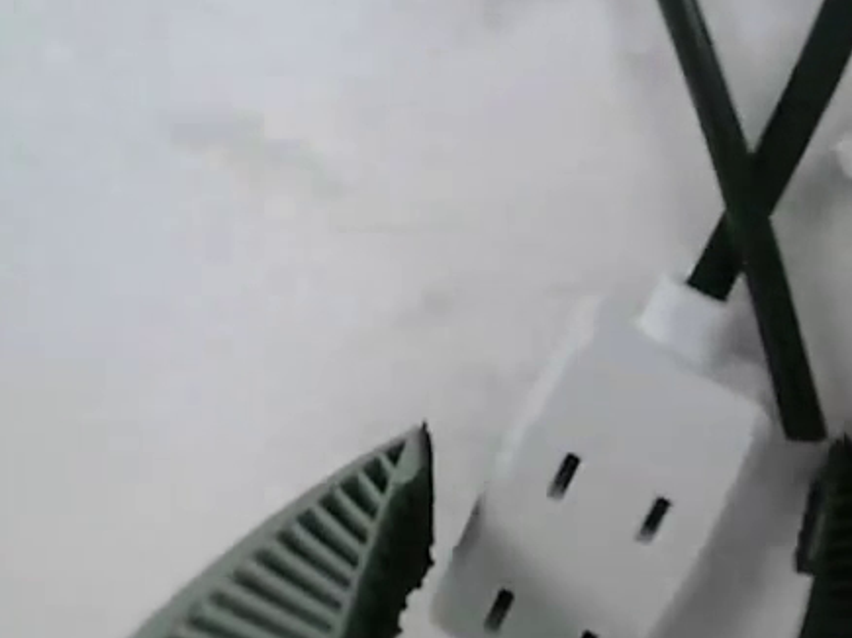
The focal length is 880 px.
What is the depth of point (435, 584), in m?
0.150
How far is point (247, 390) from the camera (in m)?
0.151
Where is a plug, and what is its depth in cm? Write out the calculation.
Pixel: (576, 554)
Opposite edges: (512, 433), (710, 532)
Apparent span = √((710 − 512)² + (532 − 433)²) = 221 px
Physical span ≈ 2.6 cm
Depth = focal length × physical span ÷ apparent span = 880 × 2.6 ÷ 221 = 10.4 cm
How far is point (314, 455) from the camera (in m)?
0.150
